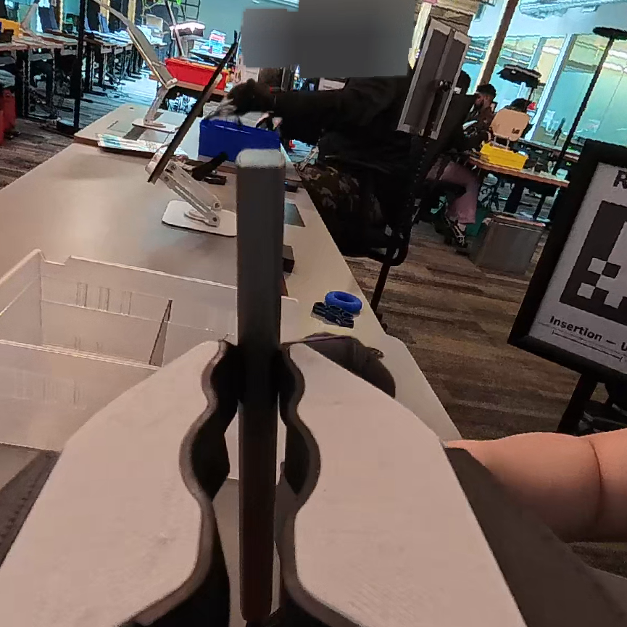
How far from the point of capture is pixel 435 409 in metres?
0.72

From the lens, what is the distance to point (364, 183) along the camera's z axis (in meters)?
2.27

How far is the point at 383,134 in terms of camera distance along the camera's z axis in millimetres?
2149

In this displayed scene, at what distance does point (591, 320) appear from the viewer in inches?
35.64

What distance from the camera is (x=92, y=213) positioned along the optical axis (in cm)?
123.7

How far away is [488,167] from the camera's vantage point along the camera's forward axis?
14.820 feet
